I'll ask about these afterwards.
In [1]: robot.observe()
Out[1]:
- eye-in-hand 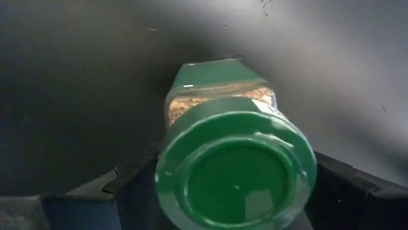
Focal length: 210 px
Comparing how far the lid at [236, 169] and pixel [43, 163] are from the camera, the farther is pixel [43, 163].
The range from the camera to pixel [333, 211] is 72 millimeters.
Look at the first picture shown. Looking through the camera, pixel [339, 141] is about 174 millimeters away.
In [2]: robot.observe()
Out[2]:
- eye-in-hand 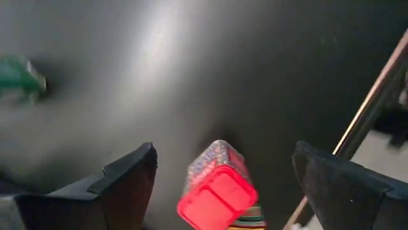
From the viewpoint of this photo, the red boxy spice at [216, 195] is 184 millimeters away.
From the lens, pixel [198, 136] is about 264 millimeters away.
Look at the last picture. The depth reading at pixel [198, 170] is 224 millimeters.
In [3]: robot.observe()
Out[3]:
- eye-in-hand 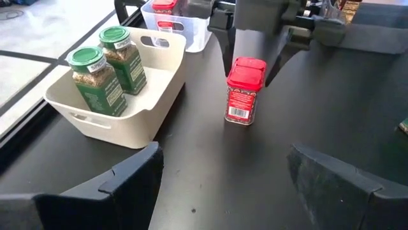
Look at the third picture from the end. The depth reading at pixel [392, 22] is 139 millimeters.
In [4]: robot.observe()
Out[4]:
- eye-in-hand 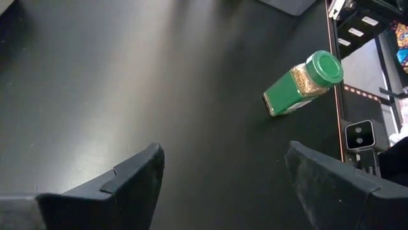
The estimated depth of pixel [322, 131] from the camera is 345 millimeters.
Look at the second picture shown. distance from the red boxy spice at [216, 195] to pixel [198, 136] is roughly 93 millimeters
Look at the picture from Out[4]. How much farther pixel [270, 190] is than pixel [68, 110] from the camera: 39 millimeters.
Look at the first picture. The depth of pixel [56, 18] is 135 millimeters.
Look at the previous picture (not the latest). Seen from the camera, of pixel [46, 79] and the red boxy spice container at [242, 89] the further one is pixel [46, 79].
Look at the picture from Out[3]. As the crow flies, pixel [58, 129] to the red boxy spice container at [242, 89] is 295 millimeters.
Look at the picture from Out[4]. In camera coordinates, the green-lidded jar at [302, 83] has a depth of 255 millimeters.
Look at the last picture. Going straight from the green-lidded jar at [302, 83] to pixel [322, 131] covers 135 millimeters.
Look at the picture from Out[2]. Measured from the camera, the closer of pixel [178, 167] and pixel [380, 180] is pixel [380, 180].
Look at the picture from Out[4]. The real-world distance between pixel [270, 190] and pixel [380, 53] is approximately 2607 millimeters.
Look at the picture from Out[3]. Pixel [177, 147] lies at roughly 306 millimeters from the camera.
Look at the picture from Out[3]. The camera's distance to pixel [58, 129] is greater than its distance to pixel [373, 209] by 270 millimeters.
